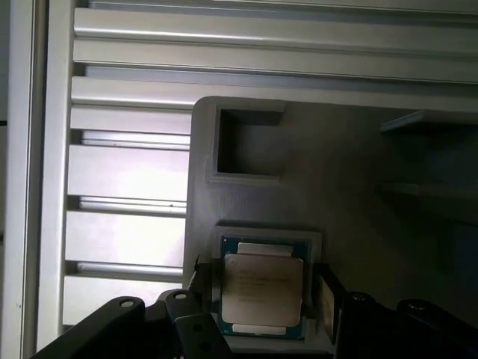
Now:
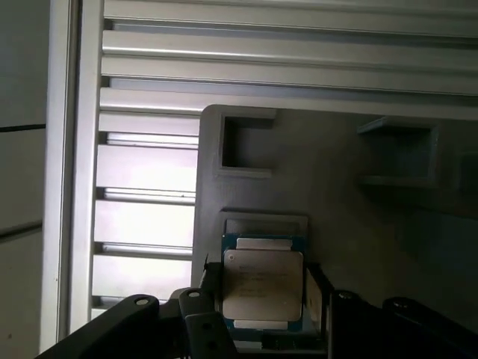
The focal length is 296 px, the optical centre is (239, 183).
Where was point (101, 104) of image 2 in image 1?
[73, 96]
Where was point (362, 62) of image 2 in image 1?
[387, 47]
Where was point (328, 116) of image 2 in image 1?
[347, 111]
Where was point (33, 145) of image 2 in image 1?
hidden
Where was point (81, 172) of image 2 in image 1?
[50, 177]
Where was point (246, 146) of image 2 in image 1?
[248, 148]
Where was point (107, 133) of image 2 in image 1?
[82, 131]
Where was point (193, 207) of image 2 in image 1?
[183, 219]
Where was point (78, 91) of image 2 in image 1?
[46, 81]
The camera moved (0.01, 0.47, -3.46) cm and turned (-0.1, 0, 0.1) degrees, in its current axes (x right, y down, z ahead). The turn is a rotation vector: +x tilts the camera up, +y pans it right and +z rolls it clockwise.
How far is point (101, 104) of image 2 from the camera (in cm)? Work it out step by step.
Match in image 1: (73, 96)
Lens distortion: small
Without the rotation = (73, 96) rotated by (0.1, 0, -0.1) degrees = (73, 96)
Parallax in x = 73 - 101 = -28 px
Pixels from centre = 73 - 239 = -166 px
Depth = (focal length * move right - pixels from centre * move ahead) / parallax = (296 * 0.01 - (-166) * (-3.46)) / (-28) = (2.96 - 574.36) / (-28) = -571.4 / (-28) = 20.4 cm
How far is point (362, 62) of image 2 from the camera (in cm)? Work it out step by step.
Match in image 1: (387, 47)
Lens distortion: small
Without the rotation = (387, 47) rotated by (0.1, 0, -0.1) degrees = (387, 46)
Parallax in x = 387 - 362 = 25 px
Pixels from centre = 387 - 239 = 148 px
Depth = (focal length * move right - pixels from centre * move ahead) / parallax = (296 * 0.01 - 148 * (-3.46)) / 25 = (2.96 - (-512.08)) / 25 = 515.04 / 25 = 20.6 cm
